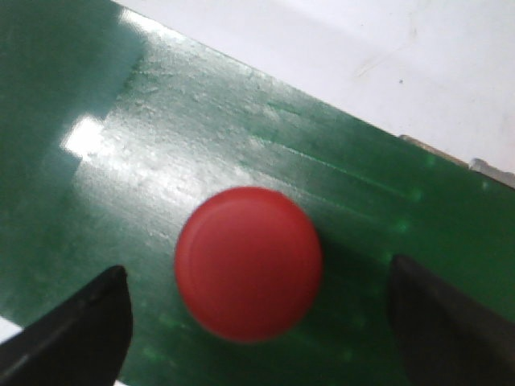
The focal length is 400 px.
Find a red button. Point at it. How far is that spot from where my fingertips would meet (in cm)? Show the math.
Where the fingertips would meet: at (265, 292), depth ≈ 11.7 cm
Red button: at (249, 253), depth ≈ 11.9 cm
Ahead = object depth - fingertip depth = 11.9 - 11.7 = 0.2 cm
Right of the fingertips ≈ -0.4 cm
Down from the fingertips ≈ -1.1 cm
Straight-line distance = √(ahead² + right² + down²) = √(0.2² + (-0.4)² + (-1.1)²) = 1.2 cm
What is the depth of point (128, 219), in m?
0.177
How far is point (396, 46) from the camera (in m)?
0.257
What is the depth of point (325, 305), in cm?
17.1
